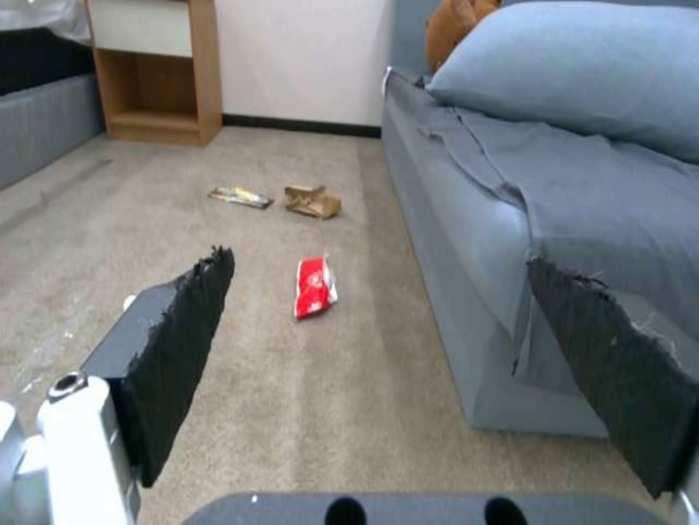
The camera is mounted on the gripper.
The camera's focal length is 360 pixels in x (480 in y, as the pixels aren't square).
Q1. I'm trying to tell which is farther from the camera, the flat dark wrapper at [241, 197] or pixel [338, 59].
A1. pixel [338, 59]

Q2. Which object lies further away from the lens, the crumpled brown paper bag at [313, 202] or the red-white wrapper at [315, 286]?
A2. crumpled brown paper bag

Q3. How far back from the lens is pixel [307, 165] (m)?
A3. 1.500

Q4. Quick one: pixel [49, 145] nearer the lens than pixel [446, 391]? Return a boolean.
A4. false

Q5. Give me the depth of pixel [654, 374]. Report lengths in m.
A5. 0.076

